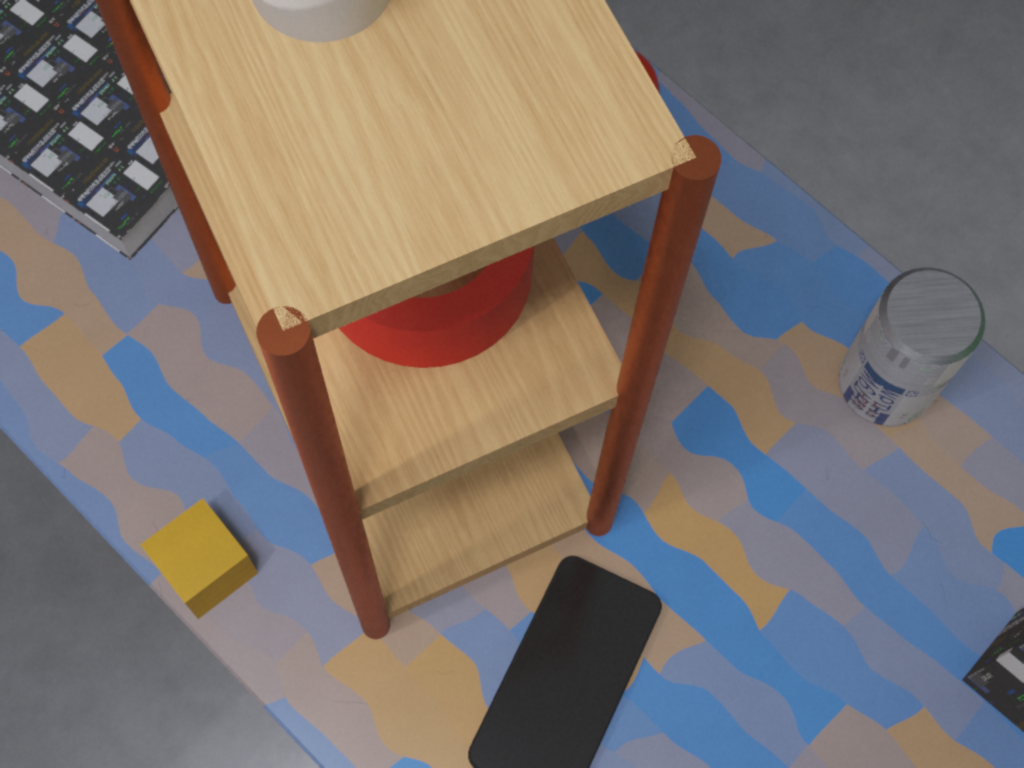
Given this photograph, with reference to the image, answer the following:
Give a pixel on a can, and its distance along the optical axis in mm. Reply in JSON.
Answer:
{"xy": [911, 346], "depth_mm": 929}

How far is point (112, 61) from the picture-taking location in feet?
3.58

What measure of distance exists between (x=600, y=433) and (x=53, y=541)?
1.11 metres

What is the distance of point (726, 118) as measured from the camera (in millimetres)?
2167

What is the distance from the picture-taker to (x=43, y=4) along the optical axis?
43.63 inches

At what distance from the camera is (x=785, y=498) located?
1.02 m

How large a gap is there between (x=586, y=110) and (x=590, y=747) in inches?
20.22

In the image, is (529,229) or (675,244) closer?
(529,229)

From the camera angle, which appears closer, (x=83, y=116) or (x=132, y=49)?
(x=132, y=49)

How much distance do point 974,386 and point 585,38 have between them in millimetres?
580

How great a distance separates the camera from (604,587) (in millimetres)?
988

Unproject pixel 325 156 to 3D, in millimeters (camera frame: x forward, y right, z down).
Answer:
(548, -67, -82)

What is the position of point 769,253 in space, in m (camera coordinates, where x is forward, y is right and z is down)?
(1.085, 0.184, -0.093)

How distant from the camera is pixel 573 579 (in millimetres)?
990

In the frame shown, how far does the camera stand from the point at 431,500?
1.00 m

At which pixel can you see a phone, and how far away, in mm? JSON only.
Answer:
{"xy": [567, 671], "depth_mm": 968}

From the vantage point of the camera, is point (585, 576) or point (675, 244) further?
point (585, 576)

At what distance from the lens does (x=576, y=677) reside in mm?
967

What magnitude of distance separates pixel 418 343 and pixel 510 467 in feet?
0.91
